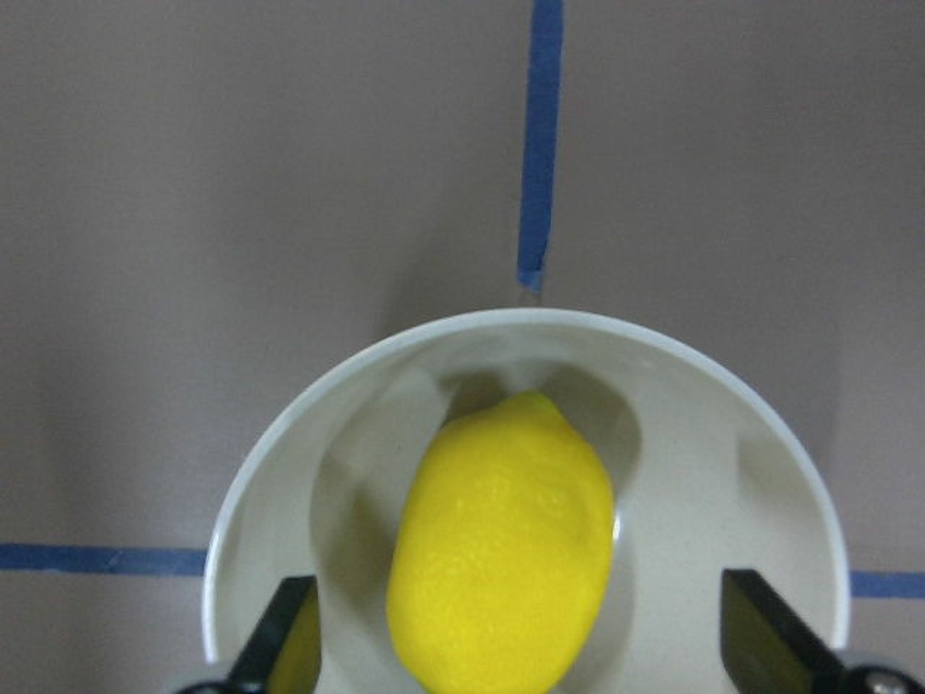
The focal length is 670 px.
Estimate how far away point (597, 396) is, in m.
0.207
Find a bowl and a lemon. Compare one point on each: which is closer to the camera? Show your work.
Bowl: at (717, 487), depth ≈ 19.3 cm
Lemon: at (506, 534), depth ≈ 16.7 cm
Depths: 16.7 < 19.3
Closer to the camera: lemon
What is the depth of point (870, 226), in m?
0.212
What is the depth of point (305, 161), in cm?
21.1
